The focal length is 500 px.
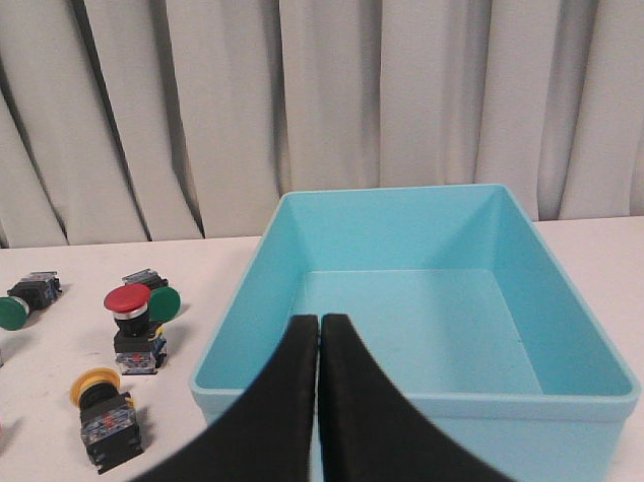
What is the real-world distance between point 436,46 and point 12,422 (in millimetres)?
540

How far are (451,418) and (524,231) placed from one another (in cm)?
23.2

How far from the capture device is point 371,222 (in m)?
0.55

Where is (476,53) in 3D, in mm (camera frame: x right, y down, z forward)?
(180, -219, 582)

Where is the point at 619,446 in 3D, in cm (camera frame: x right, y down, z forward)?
(20.6, 14.3, 35.4)

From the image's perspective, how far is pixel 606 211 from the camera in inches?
25.96

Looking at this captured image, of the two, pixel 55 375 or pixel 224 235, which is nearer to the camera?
pixel 55 375

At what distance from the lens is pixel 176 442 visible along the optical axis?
1.258 ft

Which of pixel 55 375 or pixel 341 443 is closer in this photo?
pixel 341 443

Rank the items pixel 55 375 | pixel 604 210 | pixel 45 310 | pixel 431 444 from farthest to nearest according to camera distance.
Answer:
1. pixel 604 210
2. pixel 45 310
3. pixel 55 375
4. pixel 431 444

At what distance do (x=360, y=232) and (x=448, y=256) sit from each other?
10.1cm

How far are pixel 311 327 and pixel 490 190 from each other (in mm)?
460

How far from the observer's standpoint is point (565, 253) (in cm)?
59.4

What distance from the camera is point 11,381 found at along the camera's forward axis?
1.506 ft

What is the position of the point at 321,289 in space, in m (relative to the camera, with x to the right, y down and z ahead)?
(-0.001, 0.054, 0.554)

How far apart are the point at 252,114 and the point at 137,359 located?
312 millimetres

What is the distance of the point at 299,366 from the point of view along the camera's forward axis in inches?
3.46

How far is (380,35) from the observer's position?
577mm

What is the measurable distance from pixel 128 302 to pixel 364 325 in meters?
0.22

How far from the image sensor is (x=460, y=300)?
0.51 metres

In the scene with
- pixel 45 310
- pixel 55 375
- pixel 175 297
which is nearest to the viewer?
pixel 55 375

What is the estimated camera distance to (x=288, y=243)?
1.758 feet

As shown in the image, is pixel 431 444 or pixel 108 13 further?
pixel 108 13
